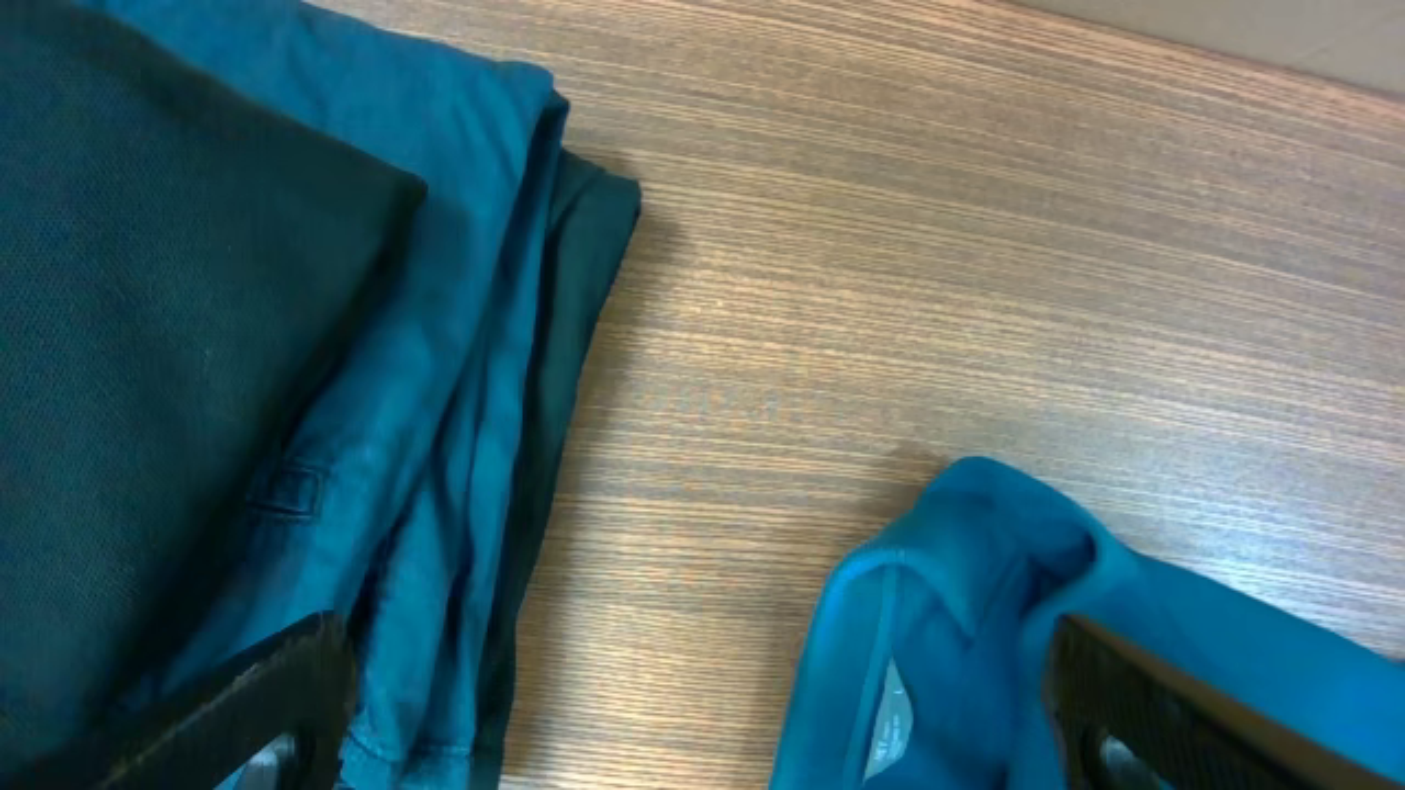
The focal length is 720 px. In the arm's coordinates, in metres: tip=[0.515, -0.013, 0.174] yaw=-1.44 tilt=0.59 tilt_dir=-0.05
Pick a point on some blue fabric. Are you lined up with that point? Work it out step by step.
Blue fabric: at (949, 600)
Spot straight below the gripper: (642, 540)
Offset right in the picture ≈ 0.110 m
Offset up in the picture ≈ -0.018 m
Picture right, in the arm's axes = (cos(yaw), sin(yaw)) = (cos(-1.44), sin(-1.44)) = (0.130, -0.991)
Picture up, in the arm's axes = (-sin(yaw), cos(yaw)) = (0.991, 0.130)
Move = offset right × picture right + offset up × picture up = 0.110 × (0.130, -0.991) + (-0.018) × (0.991, 0.130) = (-0.004, -0.111) m
New position = tip + move = (0.515, -0.013) + (-0.004, -0.111) = (0.511, -0.124) m
Length of the move = √((-0.004)² + (-0.111)²) = 0.111 m
Lined up (within 0.02 m)? 0.111 ≥ 0.02, so no
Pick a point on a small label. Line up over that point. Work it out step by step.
Small label: at (894, 705)
Spot straight below the gripper: (642, 540)
Offset right in the picture ≈ 0.096 m
Offset up in the picture ≈ -0.060 m
Picture right, in the arm's axes = (cos(yaw), sin(yaw)) = (cos(-1.44), sin(-1.44)) = (0.130, -0.991)
Picture up, in the arm's axes = (-sin(yaw), cos(yaw)) = (0.991, 0.130)
Move = offset right × picture right + offset up × picture up = 0.096 × (0.130, -0.991) + (-0.060) × (0.991, 0.130) = (-0.047, -0.103) m
New position = tip + move = (0.515, -0.013) + (-0.047, -0.103) = (0.468, -0.116) m
Length of the move = √((-0.047)² + (-0.103)²) = 0.113 m
Already lined up (within 0.02 m)? 0.113 ≥ 0.02, so no
